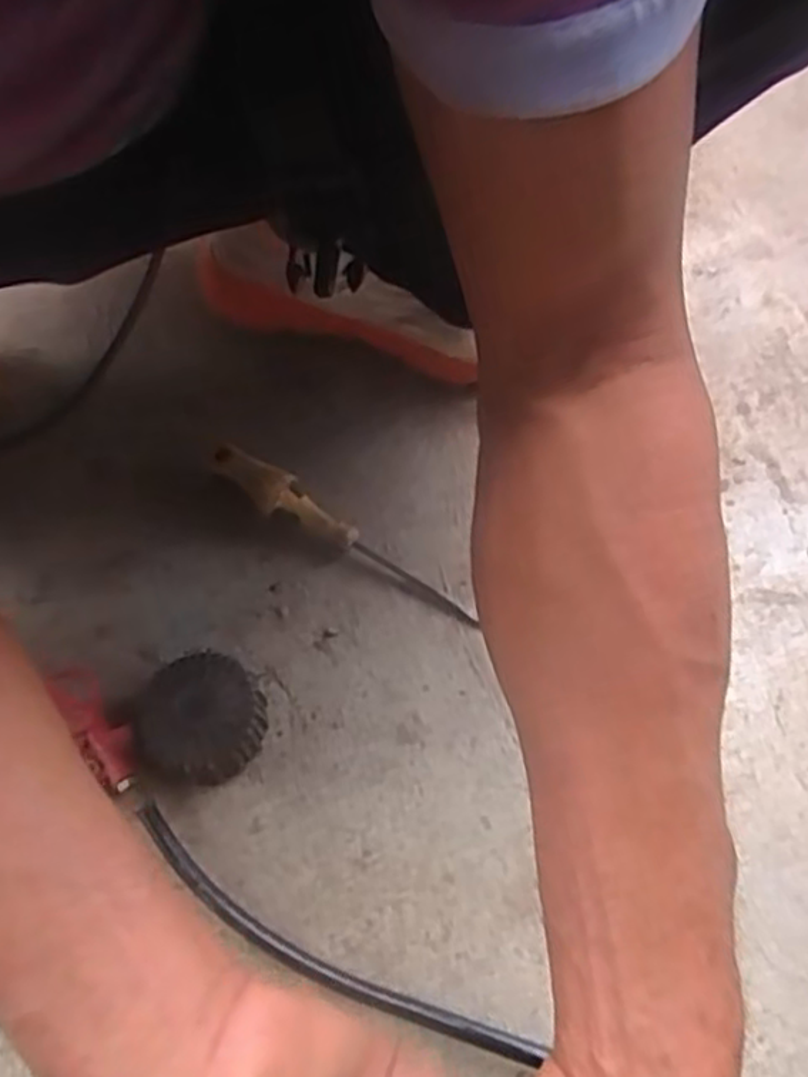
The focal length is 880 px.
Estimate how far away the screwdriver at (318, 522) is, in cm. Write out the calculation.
Edges: (211, 468), (458, 602)
Real size across the line of sight ≈ 17.9 cm
Size in the image = √((458 - 211)² + (602 - 468)²) = 281 px
Depth = focal length · real size / size in the image = 880 · 17.9 / 281 = 56.1 cm
